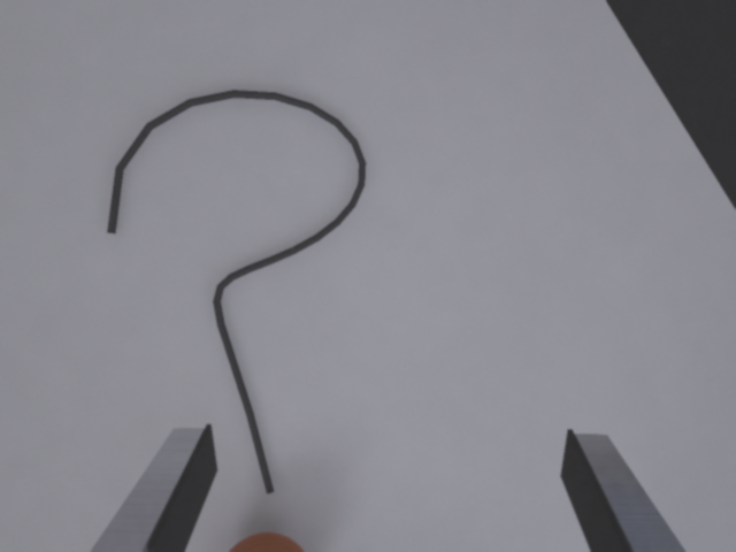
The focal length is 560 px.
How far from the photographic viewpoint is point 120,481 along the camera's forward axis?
25.0 centimetres

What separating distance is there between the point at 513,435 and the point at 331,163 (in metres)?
0.17

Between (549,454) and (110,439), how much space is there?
8.39 inches

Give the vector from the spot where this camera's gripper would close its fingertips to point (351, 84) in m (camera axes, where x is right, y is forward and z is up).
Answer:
(-0.012, 0.169, 0.131)

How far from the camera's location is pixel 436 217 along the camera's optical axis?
284 millimetres

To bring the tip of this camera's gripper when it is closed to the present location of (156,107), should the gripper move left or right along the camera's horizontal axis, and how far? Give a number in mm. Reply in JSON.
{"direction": "left", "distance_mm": 103}

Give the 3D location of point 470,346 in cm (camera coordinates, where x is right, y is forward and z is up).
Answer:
(5.2, 28.4, -3.6)

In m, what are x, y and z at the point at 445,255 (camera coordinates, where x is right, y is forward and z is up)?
(0.040, 0.284, 0.010)

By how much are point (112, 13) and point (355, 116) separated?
0.12 metres

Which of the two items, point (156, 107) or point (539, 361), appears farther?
point (539, 361)

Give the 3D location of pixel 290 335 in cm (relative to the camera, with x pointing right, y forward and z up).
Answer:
(-3.7, 26.7, -2.8)

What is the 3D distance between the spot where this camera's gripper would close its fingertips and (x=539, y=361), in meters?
0.20

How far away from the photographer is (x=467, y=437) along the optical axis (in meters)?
0.28

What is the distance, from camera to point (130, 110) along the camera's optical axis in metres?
0.26

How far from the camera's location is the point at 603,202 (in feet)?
0.99

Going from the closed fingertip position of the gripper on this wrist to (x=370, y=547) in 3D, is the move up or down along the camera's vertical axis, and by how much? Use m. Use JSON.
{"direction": "down", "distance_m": 0.096}

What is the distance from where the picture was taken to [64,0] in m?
0.26

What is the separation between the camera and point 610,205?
303mm

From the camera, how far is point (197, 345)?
0.26 metres

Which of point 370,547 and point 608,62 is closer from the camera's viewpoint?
point 370,547

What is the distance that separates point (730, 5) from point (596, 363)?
3.822 feet

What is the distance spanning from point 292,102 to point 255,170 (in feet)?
0.12

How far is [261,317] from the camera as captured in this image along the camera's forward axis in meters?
0.27

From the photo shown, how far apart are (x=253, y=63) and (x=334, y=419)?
17.7 cm

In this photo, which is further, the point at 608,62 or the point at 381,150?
the point at 608,62
